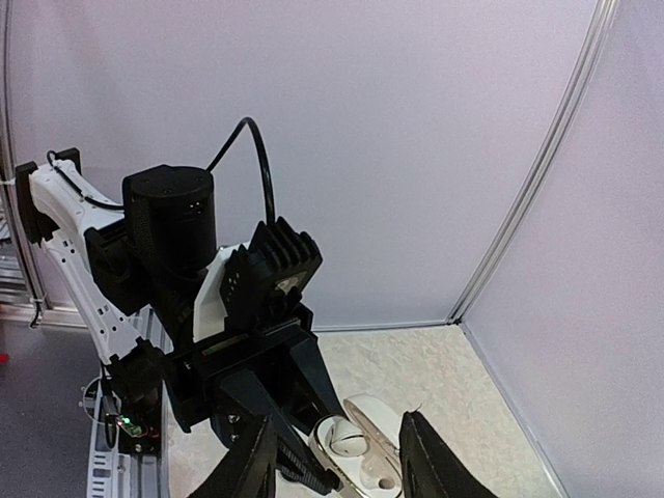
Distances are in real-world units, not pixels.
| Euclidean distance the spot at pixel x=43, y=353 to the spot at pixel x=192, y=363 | 22.8 in |
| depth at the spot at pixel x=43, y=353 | 19.1 in |
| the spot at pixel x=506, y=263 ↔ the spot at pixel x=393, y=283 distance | 11.4 in |
